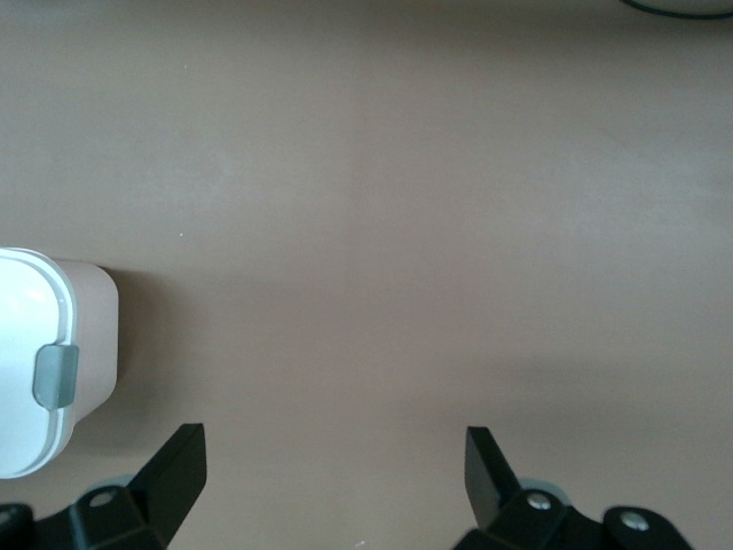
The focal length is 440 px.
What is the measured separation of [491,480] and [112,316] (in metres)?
0.573

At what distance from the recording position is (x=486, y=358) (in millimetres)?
600

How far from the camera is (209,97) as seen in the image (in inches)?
22.81

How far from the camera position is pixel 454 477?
2.002ft

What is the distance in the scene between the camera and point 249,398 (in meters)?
0.605

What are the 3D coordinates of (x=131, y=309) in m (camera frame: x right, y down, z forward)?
(-0.323, 0.045, 0.598)

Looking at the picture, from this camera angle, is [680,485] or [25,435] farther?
[680,485]

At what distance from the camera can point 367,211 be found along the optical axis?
58.8cm

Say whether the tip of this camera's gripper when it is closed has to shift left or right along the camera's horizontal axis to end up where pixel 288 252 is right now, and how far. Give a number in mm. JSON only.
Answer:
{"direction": "left", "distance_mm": 98}

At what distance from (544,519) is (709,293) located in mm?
650

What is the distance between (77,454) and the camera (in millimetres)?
611

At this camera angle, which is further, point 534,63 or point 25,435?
point 534,63

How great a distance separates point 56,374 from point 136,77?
15.29 inches

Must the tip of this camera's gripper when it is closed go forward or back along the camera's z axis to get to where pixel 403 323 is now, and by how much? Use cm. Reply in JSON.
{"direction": "forward", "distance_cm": 43.4}

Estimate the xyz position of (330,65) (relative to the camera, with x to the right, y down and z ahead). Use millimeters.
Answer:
(-51, -275, 576)

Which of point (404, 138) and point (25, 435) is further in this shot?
point (404, 138)

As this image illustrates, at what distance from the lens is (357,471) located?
2.003 ft

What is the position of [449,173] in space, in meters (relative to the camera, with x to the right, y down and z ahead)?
(0.106, -0.136, 0.585)

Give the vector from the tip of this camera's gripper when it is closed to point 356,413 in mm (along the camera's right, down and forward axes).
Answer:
(-7, 127, 442)

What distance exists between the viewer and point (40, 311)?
43.0 cm

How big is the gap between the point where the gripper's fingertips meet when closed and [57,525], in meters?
0.087

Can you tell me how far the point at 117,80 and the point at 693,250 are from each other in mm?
799

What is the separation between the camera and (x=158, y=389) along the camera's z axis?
0.605 meters

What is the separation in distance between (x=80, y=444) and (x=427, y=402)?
48.5 centimetres

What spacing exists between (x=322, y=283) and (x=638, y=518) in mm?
515
